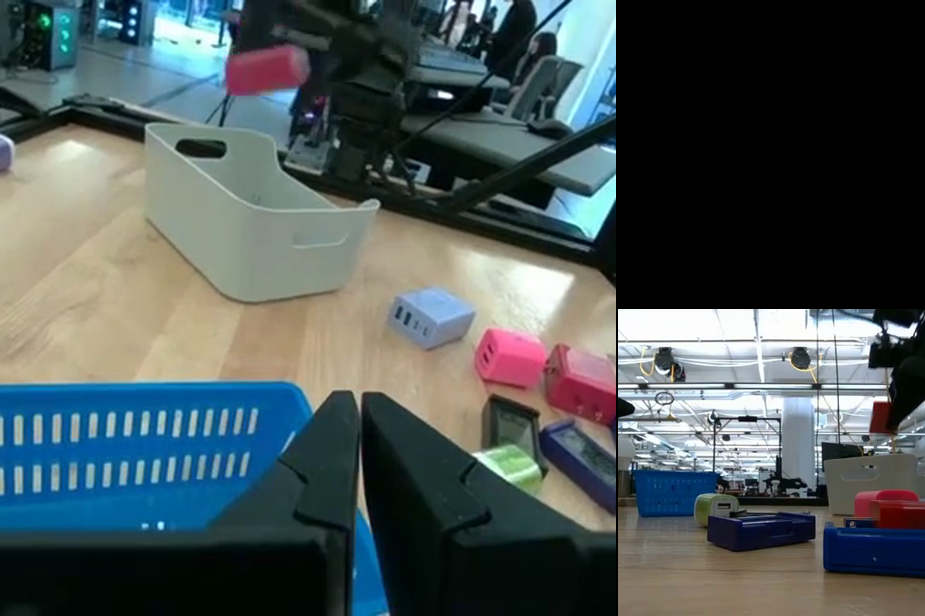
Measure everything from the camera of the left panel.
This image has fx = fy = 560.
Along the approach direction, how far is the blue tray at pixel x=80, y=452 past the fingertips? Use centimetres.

10.7

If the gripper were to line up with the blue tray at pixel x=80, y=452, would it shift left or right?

left

